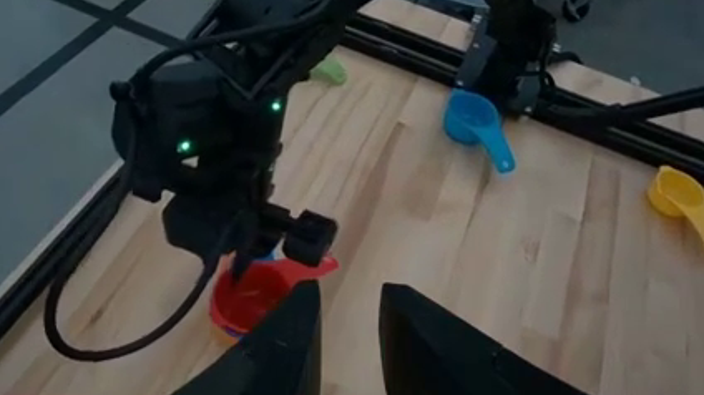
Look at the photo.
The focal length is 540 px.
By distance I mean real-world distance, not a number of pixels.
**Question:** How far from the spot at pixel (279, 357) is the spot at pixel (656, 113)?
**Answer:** Approximately 83.8 cm.

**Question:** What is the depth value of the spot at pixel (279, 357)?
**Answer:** Estimated at 7.0 cm.

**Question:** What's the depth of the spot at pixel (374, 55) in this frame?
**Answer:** Close to 87.3 cm.

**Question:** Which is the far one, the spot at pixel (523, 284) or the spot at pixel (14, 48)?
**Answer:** Looks like the spot at pixel (14, 48).

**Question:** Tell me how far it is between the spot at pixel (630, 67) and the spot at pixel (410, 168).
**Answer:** It's about 221.0 cm.

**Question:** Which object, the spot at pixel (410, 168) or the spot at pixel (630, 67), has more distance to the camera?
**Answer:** It's the spot at pixel (630, 67).

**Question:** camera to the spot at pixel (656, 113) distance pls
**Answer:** Depth: 77.8 cm.

